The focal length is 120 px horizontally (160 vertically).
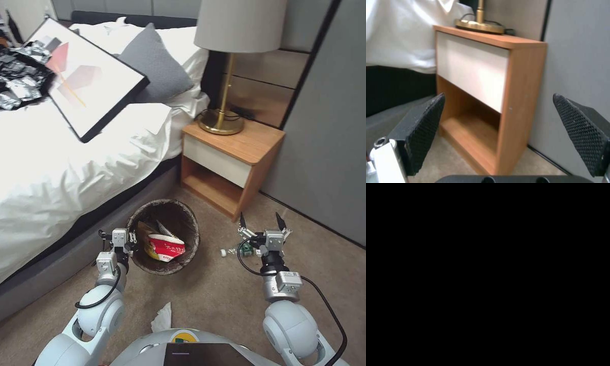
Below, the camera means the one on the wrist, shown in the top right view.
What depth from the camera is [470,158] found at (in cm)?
57.4

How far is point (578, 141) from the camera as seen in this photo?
90 millimetres

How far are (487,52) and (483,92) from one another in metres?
0.096

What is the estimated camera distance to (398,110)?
49.6 centimetres

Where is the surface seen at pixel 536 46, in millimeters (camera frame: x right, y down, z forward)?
(166, -114, 430)

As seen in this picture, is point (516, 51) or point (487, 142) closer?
point (516, 51)

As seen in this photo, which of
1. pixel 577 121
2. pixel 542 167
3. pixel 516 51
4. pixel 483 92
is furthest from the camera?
pixel 542 167

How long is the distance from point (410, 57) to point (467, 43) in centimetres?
25.2

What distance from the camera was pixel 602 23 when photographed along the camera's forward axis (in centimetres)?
41.2

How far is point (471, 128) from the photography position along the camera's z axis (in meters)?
0.683

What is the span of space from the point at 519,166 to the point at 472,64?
45.6 centimetres

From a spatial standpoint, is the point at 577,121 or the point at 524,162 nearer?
the point at 577,121

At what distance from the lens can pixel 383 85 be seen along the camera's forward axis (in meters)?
0.449

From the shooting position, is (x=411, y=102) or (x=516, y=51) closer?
(x=516, y=51)

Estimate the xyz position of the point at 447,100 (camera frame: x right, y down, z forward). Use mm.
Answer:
(-223, 40, 681)

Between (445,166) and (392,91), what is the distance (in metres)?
0.323

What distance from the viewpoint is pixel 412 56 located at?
0.487 meters

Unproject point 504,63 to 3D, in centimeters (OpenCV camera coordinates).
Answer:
(4.1, -5.2, 31.9)

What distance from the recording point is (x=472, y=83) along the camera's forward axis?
41.4 cm

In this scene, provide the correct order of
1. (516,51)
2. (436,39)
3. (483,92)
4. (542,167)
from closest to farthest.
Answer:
(516,51) < (483,92) < (436,39) < (542,167)

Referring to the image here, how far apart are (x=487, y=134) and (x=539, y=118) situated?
0.281 m

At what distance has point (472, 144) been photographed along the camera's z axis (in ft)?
1.945

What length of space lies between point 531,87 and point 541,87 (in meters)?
0.129
